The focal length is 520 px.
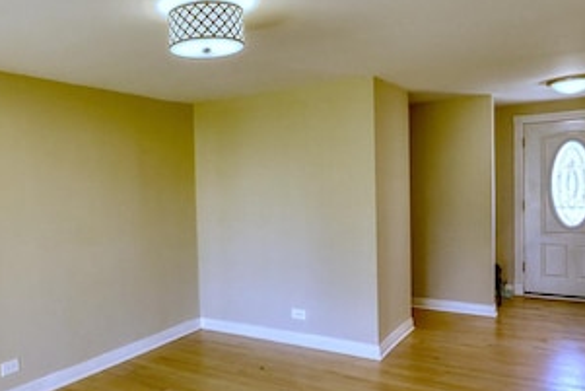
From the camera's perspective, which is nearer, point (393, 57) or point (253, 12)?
point (253, 12)

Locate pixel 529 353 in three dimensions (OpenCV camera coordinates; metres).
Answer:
(1.89, 1.33, 4.80)

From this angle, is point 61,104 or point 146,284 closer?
point 61,104

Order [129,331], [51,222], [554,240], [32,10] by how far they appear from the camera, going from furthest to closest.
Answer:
[554,240] > [129,331] > [51,222] > [32,10]

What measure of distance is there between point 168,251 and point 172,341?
34.0 inches

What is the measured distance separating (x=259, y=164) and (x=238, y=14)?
2687 mm

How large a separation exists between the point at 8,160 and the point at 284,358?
274 cm

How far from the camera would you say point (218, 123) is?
5099 mm

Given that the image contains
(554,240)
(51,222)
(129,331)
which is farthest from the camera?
(554,240)

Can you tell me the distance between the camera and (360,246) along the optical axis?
14.7ft

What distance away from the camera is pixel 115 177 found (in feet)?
13.8

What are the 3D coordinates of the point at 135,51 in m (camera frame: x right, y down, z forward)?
(-0.98, -0.88, 3.06)

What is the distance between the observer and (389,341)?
4.75 m

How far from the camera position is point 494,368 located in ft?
14.4

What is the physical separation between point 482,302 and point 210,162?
327 cm

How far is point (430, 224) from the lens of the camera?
626cm

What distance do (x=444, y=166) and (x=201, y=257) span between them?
2835mm

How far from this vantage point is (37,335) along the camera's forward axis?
136 inches

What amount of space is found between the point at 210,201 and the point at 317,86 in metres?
1.53

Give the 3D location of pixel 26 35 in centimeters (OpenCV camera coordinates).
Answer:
(-144, -86, 258)

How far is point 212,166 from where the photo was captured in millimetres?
5138

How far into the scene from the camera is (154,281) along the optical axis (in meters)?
4.63

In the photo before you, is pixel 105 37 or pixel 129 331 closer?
pixel 105 37
